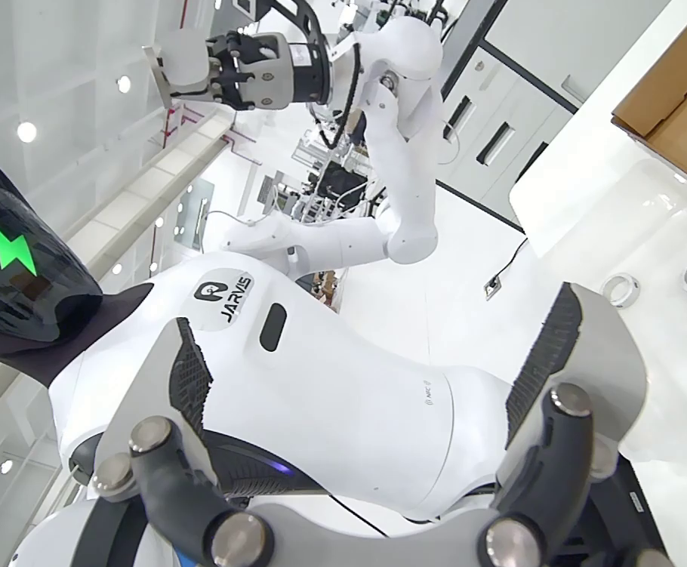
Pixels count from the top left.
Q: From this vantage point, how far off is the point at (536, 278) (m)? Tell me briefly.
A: About 1.51 m.
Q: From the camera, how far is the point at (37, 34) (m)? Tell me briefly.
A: Maybe 3.17 m.
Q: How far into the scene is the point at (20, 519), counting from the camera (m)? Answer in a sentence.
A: The camera is 3.92 m from the point at (20, 519).
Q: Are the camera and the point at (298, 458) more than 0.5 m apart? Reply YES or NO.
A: NO
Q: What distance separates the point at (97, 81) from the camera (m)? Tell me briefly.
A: Looks like 3.91 m.
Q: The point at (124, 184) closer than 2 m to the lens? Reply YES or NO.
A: NO
